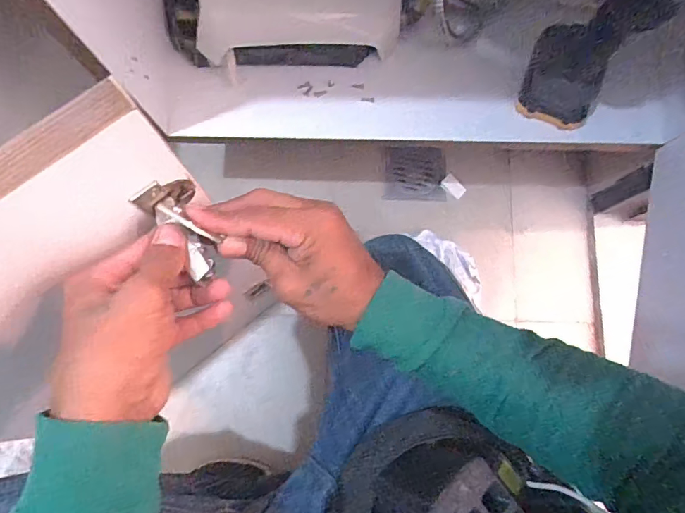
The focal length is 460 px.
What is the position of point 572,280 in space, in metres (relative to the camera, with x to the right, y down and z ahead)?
(0.371, 0.038, 0.740)

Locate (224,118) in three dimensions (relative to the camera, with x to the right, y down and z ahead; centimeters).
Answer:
(-14.9, -17.5, 57.9)

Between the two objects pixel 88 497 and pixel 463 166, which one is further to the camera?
pixel 463 166

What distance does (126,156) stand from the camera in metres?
0.284

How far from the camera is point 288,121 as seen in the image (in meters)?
0.593

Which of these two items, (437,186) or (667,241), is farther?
(437,186)

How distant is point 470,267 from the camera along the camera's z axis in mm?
732

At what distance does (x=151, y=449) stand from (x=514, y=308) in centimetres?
60.9

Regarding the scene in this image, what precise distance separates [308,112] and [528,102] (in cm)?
27.0

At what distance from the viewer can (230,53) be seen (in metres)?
0.534

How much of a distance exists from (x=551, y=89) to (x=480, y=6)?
0.412ft

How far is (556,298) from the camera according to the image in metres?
0.749

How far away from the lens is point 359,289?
32.1 centimetres

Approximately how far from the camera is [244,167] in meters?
0.756

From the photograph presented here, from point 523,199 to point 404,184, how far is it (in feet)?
0.648

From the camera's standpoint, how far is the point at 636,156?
24.89 inches

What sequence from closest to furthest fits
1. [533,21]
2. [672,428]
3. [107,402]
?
[107,402] → [672,428] → [533,21]

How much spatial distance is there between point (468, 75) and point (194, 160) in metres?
0.444

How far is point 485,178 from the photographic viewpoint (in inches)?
30.00

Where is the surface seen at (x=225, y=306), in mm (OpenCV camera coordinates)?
(-85, 36, 333)

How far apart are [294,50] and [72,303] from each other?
400mm

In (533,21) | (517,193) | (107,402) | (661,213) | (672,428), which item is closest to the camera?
(107,402)

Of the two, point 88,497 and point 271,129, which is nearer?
point 88,497
